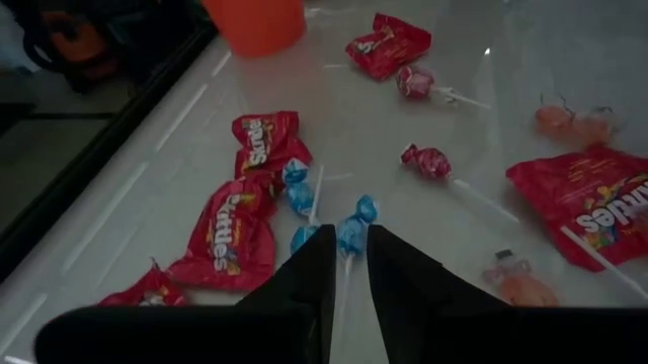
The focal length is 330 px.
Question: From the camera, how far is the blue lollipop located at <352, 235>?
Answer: 0.200 metres

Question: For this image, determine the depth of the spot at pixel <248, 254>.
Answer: 0.214 metres

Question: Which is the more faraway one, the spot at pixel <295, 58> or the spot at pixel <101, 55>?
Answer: the spot at pixel <101, 55>

